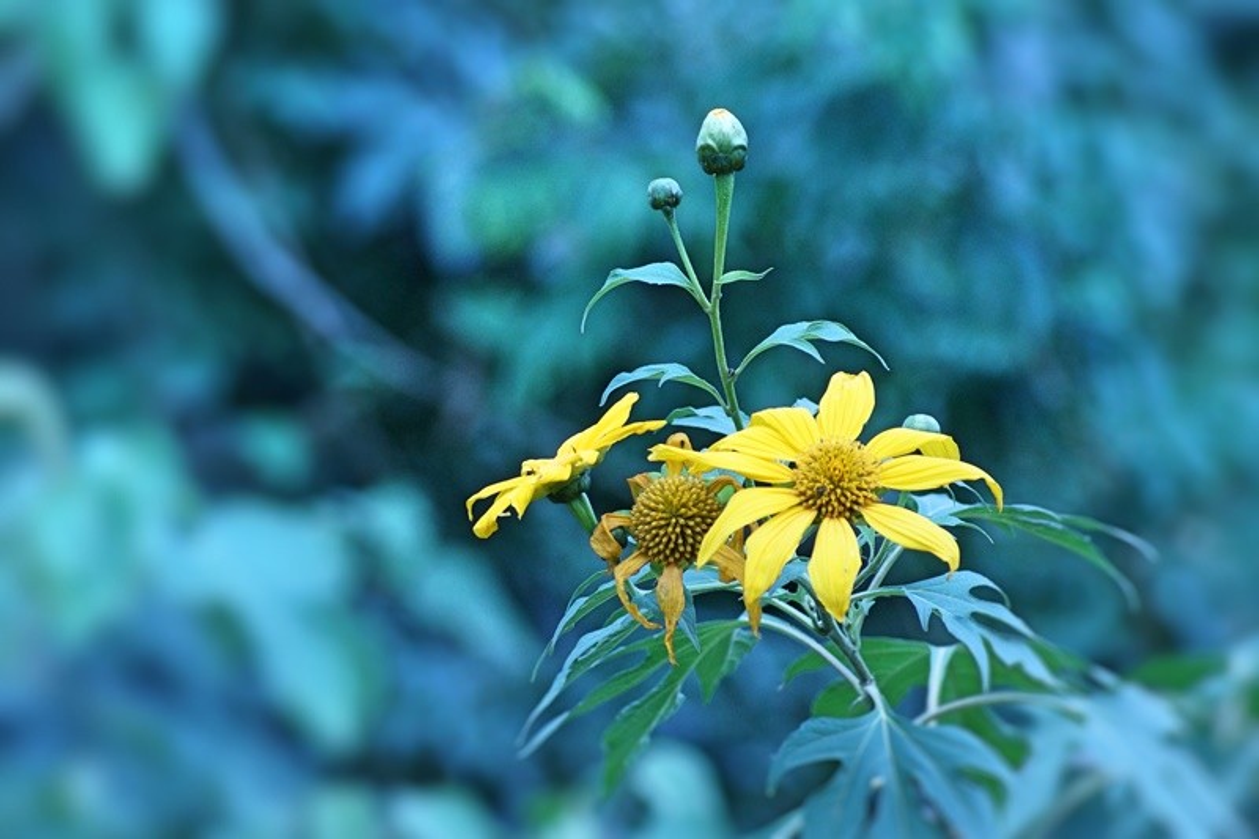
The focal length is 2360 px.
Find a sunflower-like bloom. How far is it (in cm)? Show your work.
Position in the image: (825, 490)
Opposite edges: (649, 458), (982, 471)
Size in the image = sqrt((982 - 649)^2 + (471 - 458)^2) = 333 px
True size ≈ 9.4 cm
Depth = focal length * true size / size in the image = 2360 * 9.4 / 333 = 66.6 cm
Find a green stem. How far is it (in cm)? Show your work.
Position in the image: (715, 296)
Opposite edges: (721, 177), (737, 428)
Size in the image = sqrt((737 - 721)^2 + (428 - 177)^2) = 252 px
True size ≈ 7.5 cm
Depth = focal length * true size / size in the image = 2360 * 7.5 / 252 = 70.2 cm
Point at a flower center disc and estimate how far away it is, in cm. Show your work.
Position in the image: (674, 518)
Opposite edges: (649, 558), (699, 479)
Size in the image = sqrt((699 - 649)^2 + (558 - 479)^2) = 93 px
True size ≈ 2.7 cm
Depth = focal length * true size / size in the image = 2360 * 2.7 / 93 = 68.5 cm
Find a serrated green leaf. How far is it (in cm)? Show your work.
Position in the image: (1063, 535)
Opposite edges: (959, 506), (1151, 556)
Size in the image = sqrt((1151 - 959)^2 + (556 - 506)^2) = 198 px
True size ≈ 6.2 cm
Depth = focal length * true size / size in the image = 2360 * 6.2 / 198 = 73.9 cm
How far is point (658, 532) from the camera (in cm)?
66.9
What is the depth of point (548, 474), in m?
0.686
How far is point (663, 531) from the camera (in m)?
0.669
